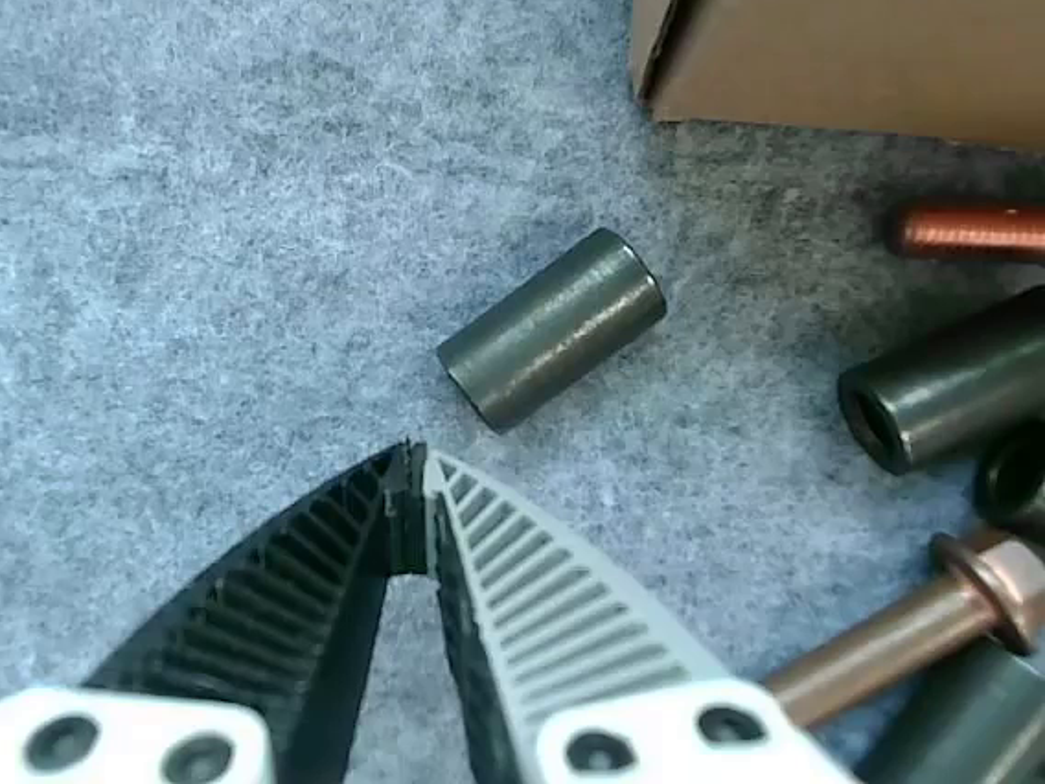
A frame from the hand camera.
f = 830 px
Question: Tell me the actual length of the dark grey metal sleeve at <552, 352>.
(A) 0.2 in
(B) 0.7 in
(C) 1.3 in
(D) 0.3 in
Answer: (C) 1.3 in

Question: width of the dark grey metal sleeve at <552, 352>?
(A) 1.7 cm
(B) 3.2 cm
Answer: (A) 1.7 cm

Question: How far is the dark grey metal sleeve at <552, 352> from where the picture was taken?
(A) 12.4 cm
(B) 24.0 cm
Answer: (A) 12.4 cm

